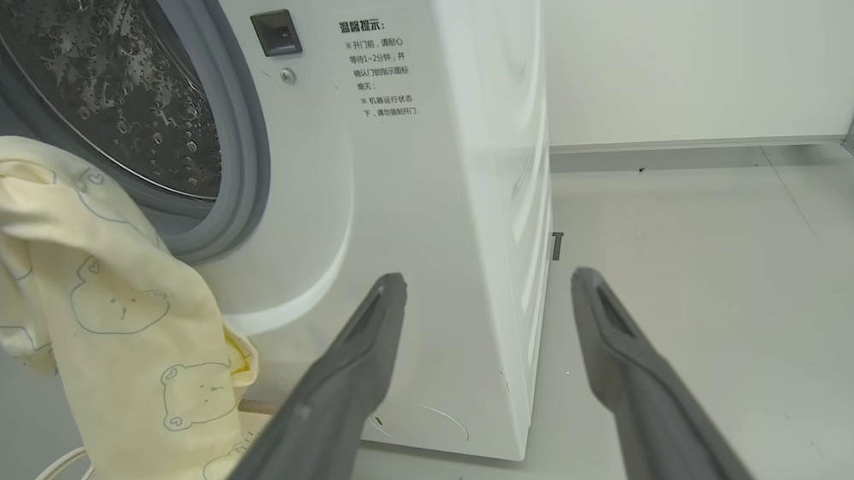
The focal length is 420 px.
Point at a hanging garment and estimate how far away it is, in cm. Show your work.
Pixel: (109, 306)
Edge pixels: (27, 365), (175, 258)
Size in pixels = sqrt((175 - 27)^2 + (365 - 258)^2) = 183 px
Real size: about 12.6 cm
Depth = focal length * real size / size in pixels = 420 * 12.6 / 183 = 28.9 cm
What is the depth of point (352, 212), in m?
0.264
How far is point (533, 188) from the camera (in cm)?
47.3
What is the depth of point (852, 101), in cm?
75.7
